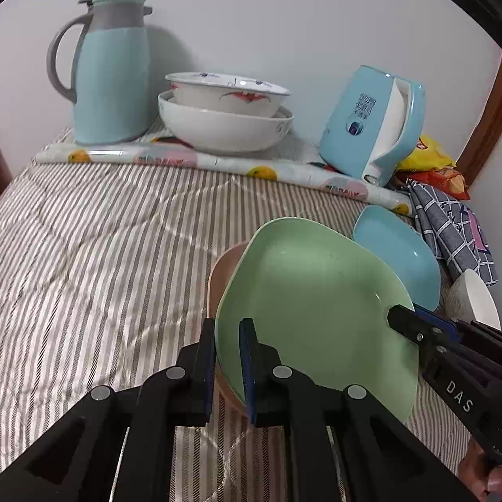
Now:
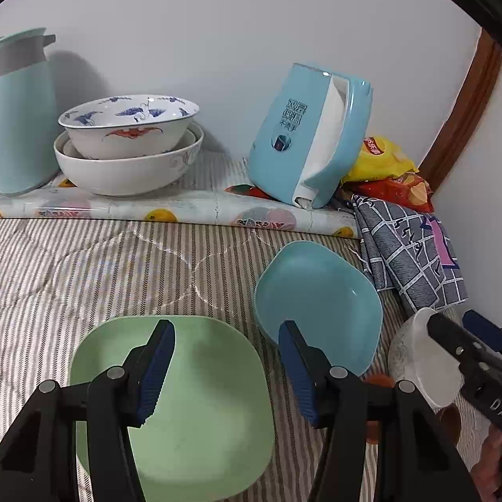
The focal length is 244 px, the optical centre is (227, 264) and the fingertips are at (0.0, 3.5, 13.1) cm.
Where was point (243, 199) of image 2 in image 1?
[325, 171]
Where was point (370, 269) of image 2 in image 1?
[424, 240]
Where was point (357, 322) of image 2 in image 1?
[419, 278]
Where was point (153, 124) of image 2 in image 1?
[266, 92]
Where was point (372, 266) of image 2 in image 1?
[425, 237]
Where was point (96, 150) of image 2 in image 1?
[211, 107]
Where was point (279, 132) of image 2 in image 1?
[353, 119]
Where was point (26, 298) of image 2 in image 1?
[128, 228]
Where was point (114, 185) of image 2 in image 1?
[225, 139]
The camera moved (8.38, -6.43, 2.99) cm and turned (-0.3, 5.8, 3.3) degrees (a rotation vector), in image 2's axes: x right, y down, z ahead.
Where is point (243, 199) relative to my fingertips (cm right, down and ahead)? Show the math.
Match in image 1: (325, 171)
Lens distortion: too large to triangulate
Estimated depth ≈ 29.8 cm
Right of the camera ≈ 2.1 cm
Down from the camera ≈ -8.0 cm
From the fingertips = (right, down, depth) - fingertips = (2.1, -8.0, 29.8) - (0.0, 3.5, 13.1) = (2.1, -11.5, 16.7) cm
If I closed now, would that point be between the fingertips? no
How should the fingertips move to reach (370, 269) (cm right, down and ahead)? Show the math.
Match in image 1: (424, 240)
Lens distortion: too large to triangulate
Estimated depth ≈ 29.9 cm
Right of the camera ≈ 20.0 cm
Down from the camera ≈ 0.8 cm
From the fingertips = (right, down, depth) - fingertips = (20.0, 0.8, 29.9) - (0.0, 3.5, 13.1) = (20.0, -2.7, 16.8) cm
If I closed now, would that point be between the fingertips? no
